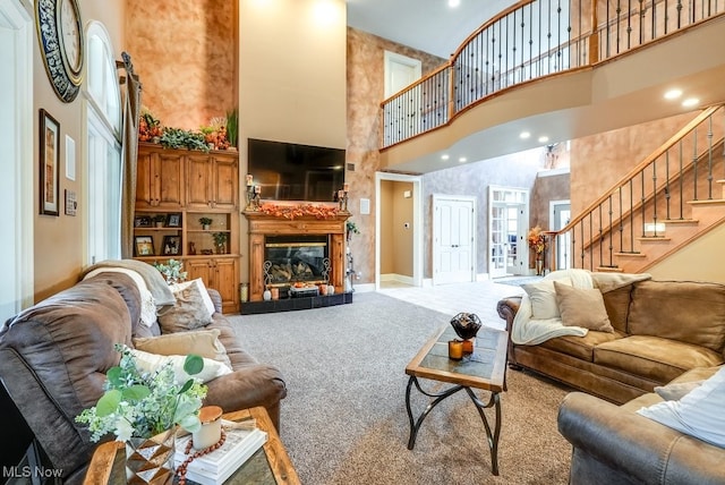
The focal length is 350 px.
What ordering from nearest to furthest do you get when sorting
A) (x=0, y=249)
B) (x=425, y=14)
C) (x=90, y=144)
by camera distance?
(x=0, y=249)
(x=90, y=144)
(x=425, y=14)

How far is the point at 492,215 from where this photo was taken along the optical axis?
30.0 ft

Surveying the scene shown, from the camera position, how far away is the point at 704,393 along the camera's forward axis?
122cm

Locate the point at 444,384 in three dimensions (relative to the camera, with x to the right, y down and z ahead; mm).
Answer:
(672, 1163, 2854)

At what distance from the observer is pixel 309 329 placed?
15.1 ft

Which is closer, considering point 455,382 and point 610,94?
point 455,382

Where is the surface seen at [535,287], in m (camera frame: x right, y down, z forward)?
(1.57, 0.41, 3.18)

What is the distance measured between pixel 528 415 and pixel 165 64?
265 inches

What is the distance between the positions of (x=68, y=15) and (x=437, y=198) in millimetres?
6929

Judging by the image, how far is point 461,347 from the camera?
2.25 meters

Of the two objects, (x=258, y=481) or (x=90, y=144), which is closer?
(x=258, y=481)

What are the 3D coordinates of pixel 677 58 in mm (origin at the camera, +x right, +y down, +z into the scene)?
(2824, -1648, 3123)

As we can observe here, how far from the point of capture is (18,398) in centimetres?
118

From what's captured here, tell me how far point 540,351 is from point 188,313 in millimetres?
3006

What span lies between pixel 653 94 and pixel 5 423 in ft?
17.0

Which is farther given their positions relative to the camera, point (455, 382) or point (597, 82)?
point (597, 82)

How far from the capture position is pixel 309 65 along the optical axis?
6105 millimetres

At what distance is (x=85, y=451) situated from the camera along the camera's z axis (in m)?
1.27

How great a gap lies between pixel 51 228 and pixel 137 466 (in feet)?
6.47

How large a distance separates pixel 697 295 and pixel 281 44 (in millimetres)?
6278

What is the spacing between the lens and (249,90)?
5.64 meters

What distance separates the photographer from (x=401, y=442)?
2115 millimetres

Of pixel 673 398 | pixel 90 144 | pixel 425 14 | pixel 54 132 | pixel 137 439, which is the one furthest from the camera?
pixel 425 14
